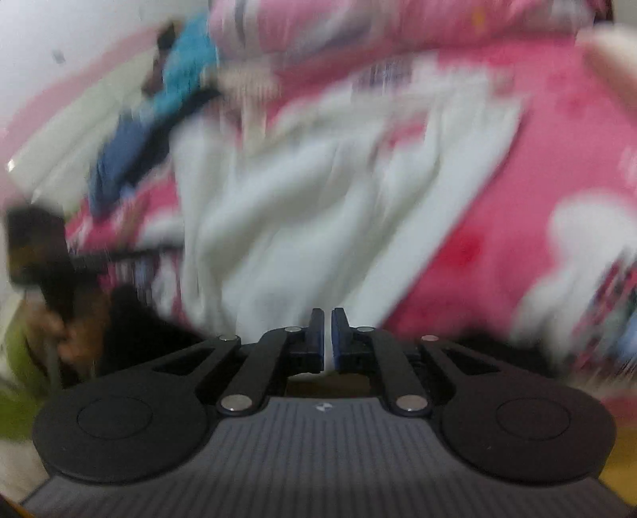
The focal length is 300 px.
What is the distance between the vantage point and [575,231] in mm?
169

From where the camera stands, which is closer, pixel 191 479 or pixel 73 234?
pixel 191 479

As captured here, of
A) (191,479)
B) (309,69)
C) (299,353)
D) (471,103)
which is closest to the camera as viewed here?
(191,479)

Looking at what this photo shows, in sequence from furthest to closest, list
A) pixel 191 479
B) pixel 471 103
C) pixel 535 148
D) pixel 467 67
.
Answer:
pixel 467 67 > pixel 471 103 > pixel 535 148 > pixel 191 479

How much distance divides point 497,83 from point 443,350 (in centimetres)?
44.1

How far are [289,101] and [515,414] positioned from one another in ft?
2.33

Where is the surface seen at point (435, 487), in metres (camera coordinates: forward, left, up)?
(0.034, -0.018, -0.038)

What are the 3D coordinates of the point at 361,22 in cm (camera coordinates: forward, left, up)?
(46.5, -7.2, 45.5)

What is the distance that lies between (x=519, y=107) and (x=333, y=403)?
0.42 meters

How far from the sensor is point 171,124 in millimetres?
584

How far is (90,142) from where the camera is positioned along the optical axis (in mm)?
981

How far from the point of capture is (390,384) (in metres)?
0.07

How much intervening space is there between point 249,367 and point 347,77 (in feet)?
2.11

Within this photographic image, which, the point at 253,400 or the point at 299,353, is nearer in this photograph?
the point at 253,400

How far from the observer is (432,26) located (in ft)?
1.46

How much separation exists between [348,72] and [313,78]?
3.09 inches

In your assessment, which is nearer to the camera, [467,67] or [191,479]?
[191,479]

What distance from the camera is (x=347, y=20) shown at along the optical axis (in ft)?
1.50

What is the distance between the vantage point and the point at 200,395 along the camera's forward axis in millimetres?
60

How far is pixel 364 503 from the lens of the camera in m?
0.03

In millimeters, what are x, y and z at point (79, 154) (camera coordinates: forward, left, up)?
(937, 1102, 427)

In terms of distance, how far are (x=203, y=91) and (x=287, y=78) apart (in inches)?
9.38

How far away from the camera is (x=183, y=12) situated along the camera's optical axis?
1.42 m
